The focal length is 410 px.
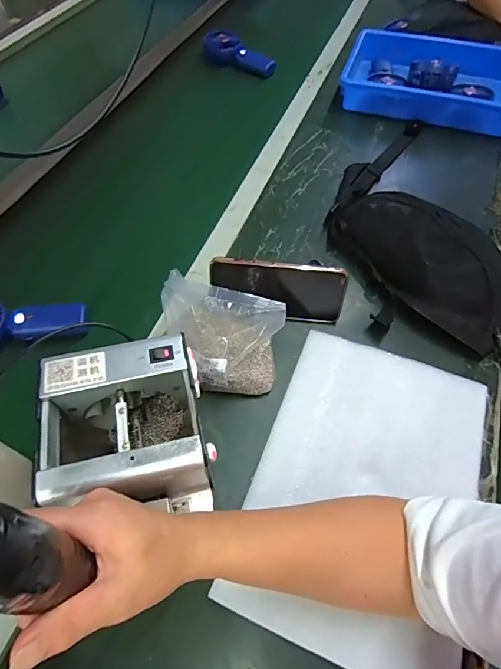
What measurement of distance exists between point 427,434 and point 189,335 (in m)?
0.293

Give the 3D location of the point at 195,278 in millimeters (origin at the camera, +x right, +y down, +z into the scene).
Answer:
(-80, -82, 592)

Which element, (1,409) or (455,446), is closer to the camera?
(455,446)

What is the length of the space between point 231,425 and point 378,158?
546 mm

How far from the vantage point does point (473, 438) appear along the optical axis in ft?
1.505

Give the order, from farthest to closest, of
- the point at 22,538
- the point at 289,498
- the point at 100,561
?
the point at 289,498 > the point at 100,561 > the point at 22,538

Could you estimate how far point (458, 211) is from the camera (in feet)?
2.302

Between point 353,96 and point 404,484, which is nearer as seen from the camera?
point 404,484

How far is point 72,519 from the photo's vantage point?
0.772 ft

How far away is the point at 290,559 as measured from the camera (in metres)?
0.298

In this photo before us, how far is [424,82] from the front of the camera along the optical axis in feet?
2.549

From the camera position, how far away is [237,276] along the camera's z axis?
537mm

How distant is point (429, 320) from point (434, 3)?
1.097m

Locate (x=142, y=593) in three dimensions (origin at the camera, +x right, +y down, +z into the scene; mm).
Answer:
(-64, 154, 242)

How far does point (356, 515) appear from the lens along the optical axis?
1.127 ft

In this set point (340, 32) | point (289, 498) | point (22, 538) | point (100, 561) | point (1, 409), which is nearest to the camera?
point (22, 538)

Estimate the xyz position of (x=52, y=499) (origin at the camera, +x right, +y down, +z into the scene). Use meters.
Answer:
(-0.143, 0.119, 0.294)

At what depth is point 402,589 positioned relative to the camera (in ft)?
1.064

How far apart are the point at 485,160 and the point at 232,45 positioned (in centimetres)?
60.5

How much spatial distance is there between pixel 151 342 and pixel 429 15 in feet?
4.097

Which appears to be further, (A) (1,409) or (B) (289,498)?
(A) (1,409)

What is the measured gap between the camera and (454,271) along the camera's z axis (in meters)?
0.516

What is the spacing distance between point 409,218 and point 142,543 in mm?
500
